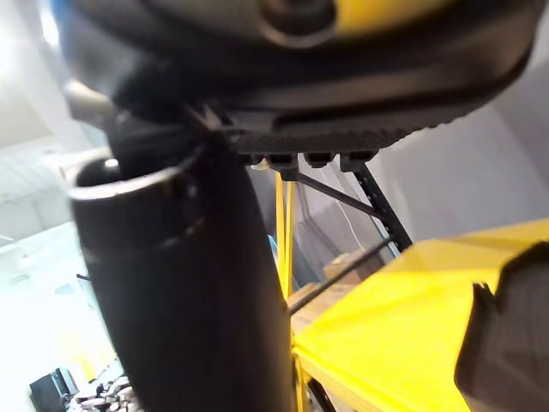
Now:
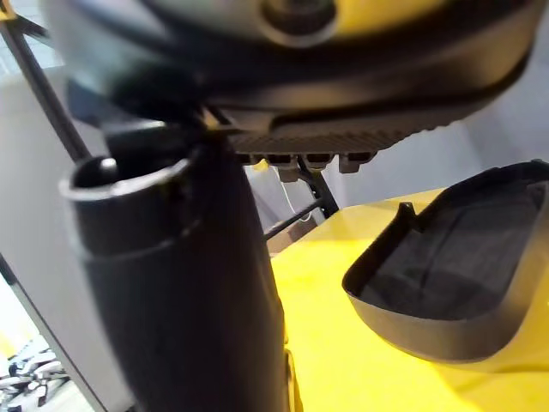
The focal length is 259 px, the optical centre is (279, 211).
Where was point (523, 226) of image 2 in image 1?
out of view
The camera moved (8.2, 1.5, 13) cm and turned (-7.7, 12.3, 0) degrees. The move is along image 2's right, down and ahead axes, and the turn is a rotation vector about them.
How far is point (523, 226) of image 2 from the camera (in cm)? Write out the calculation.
Same point in image 1: out of view, so can't triangulate
Depth by eye: about 23.3 cm
